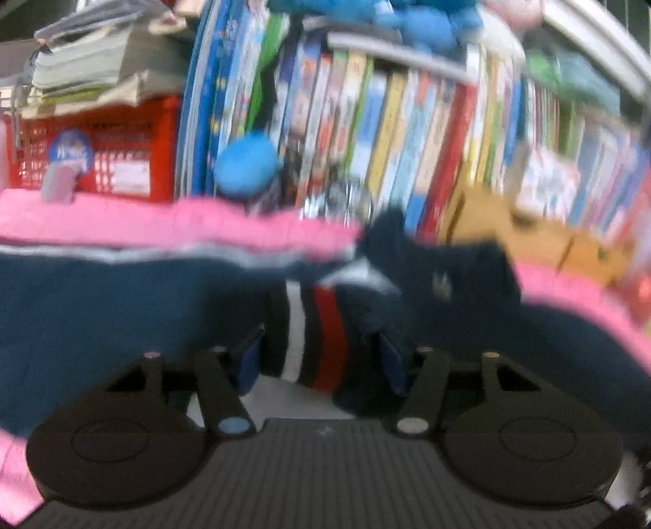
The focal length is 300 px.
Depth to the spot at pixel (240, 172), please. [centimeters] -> The spot at pixel (240, 172) sits about 30.5 cm away.
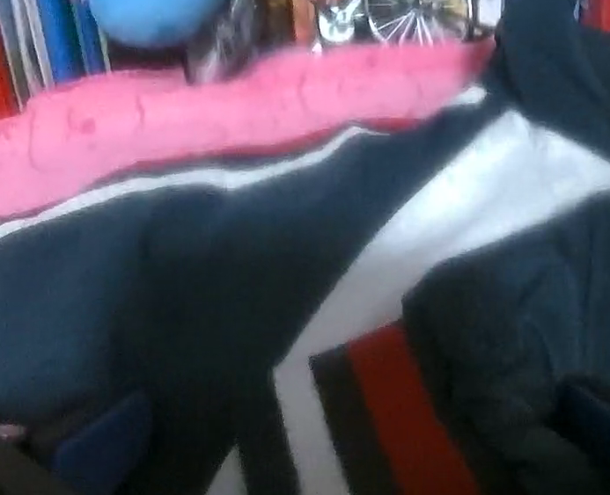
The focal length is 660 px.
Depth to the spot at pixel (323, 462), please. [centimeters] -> The spot at pixel (323, 462) sits about 13.1 cm away.
